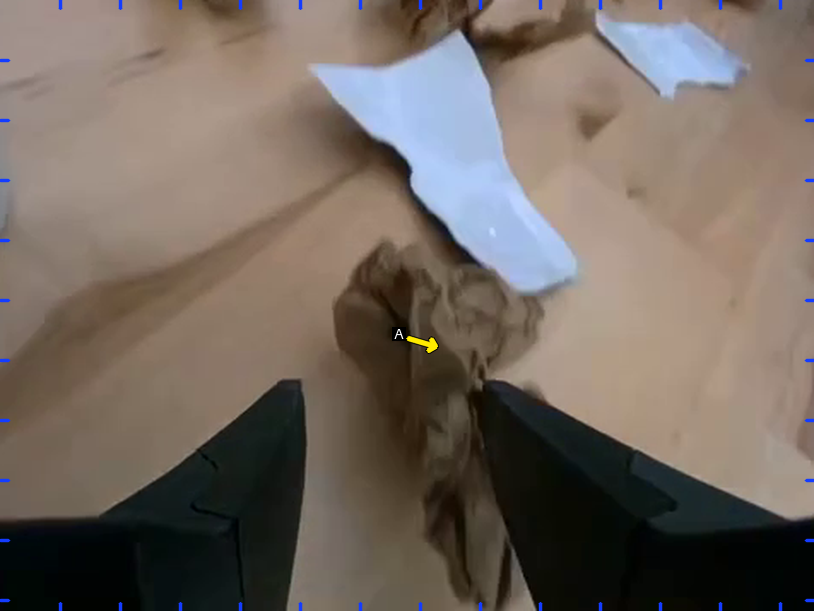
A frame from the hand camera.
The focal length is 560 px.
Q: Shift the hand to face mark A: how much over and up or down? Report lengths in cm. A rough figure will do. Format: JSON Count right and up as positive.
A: {"right_cm": 1, "up_cm": 1}
